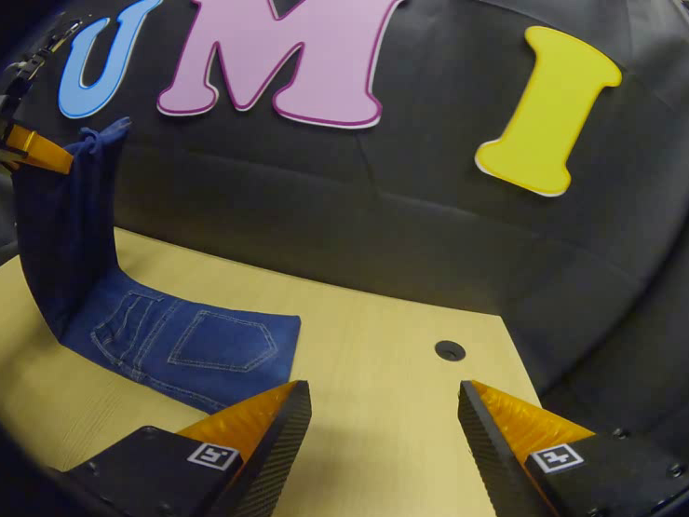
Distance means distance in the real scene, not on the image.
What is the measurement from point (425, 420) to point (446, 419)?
0.028m

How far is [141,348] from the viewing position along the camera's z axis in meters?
0.309

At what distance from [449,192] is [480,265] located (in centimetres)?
15.8

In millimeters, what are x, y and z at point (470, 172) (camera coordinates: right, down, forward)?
(172, -135, 369)

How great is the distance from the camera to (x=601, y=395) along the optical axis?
0.348 metres

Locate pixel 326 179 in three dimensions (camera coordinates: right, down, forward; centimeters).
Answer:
(-2.8, -13.0, 41.9)

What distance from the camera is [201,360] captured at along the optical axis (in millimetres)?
318

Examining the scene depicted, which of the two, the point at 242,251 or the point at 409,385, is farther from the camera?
the point at 242,251

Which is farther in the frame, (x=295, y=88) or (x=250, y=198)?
(x=250, y=198)

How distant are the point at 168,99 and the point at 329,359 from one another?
0.527m

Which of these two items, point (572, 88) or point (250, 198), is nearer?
point (572, 88)

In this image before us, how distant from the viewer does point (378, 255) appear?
49.4 cm

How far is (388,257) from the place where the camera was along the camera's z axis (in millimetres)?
490

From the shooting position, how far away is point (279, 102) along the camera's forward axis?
35.2 centimetres

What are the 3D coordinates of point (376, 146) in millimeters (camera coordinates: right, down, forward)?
(40, -171, 375)

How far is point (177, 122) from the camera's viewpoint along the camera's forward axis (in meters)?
0.388

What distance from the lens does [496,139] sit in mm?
331

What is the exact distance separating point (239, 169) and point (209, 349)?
303mm

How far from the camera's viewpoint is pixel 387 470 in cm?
24.1

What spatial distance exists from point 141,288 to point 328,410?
0.366 meters

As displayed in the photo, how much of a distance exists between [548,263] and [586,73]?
361mm
